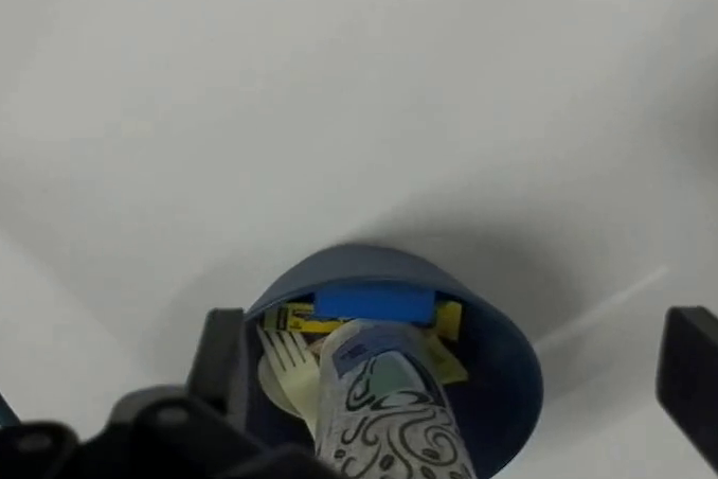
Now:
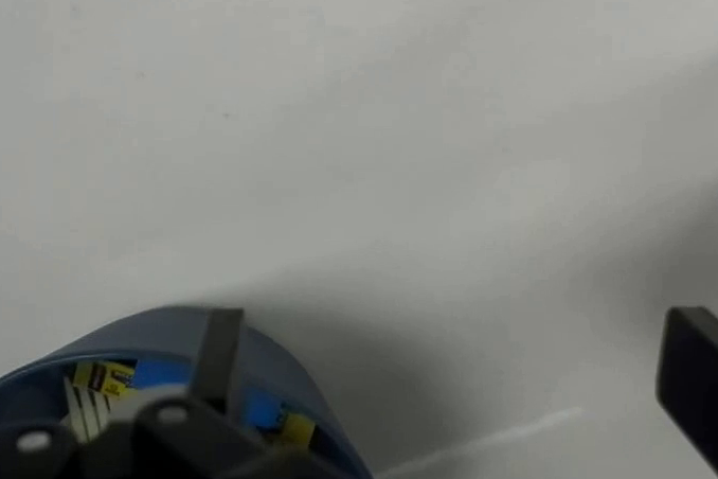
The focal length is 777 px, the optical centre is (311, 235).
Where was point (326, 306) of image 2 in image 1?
[448, 216]
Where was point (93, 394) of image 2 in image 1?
[281, 334]
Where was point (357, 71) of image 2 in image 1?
[434, 27]
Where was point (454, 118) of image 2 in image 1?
[519, 41]
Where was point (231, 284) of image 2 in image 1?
[369, 219]
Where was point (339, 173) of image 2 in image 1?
[436, 109]
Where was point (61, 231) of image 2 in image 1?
[230, 213]
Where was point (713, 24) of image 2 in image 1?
out of view
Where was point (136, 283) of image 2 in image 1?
[295, 238]
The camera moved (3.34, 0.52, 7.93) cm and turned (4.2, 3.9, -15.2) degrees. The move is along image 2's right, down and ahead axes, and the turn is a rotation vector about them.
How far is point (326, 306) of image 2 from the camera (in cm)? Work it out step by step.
Same point in image 1: (448, 216)
Lens distortion: small
Without the rotation = (448, 216) rotated by (-4.2, -3.9, 15.2) degrees = (388, 302)
Disparity in x = 388 − 326 = 62 px
Pixels from centre = 388 − 311 = 77 px
Depth = (focal length × move right − pixels from centre × move ahead) / disparity = (777 × 3.34 − 77 × 7.93) / 62 = (2595.18 − 610.61) / 62 = 1984.57 / 62 = 32.0 cm
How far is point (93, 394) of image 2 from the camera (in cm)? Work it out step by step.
Same point in image 1: (281, 334)
Lens distortion: small
Without the rotation = (281, 334) rotated by (-4.2, -3.9, 15.2) degrees = (195, 374)
Disparity in x = 195 − 93 = 102 px
Pixels from centre = 195 − 311 = -116 px
Depth = (focal length × move right − pixels from centre × move ahead) / disparity = (777 × 3.34 − (-116) × 7.93) / 102 = (2595.18 − (-919.88)) / 102 = 3515.06 / 102 = 34.5 cm
